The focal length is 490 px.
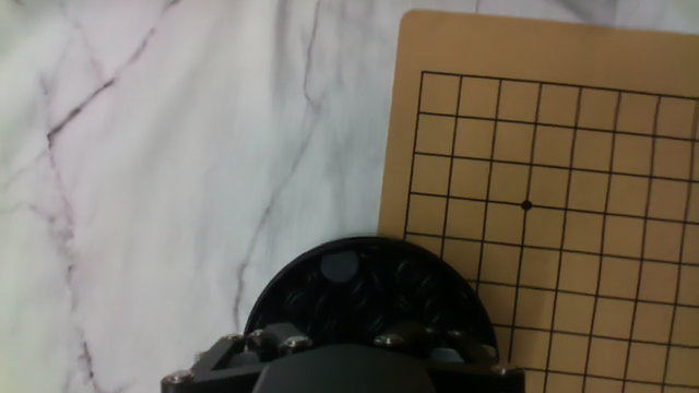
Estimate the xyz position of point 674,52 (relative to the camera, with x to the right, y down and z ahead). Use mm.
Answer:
(183, -79, 281)

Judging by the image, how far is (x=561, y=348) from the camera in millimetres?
288

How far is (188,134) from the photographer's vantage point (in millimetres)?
290

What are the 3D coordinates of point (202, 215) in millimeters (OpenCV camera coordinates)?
(-88, 14, 291)

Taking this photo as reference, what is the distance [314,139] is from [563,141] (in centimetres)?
14.4

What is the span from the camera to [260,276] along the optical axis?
0.954 ft

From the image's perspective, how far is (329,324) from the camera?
25.1 cm

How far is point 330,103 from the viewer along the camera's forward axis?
0.943ft

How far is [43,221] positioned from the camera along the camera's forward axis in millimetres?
293

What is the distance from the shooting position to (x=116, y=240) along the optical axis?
292 mm

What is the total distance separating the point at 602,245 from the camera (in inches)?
11.25

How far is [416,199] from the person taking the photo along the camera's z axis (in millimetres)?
288

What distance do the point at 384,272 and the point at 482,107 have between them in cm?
11.3

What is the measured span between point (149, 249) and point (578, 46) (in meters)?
0.28

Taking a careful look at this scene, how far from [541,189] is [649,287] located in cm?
8.4

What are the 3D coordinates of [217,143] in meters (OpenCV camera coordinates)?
(-0.079, -0.028, 0.289)

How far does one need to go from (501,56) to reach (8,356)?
341mm

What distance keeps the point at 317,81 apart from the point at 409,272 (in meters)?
0.12
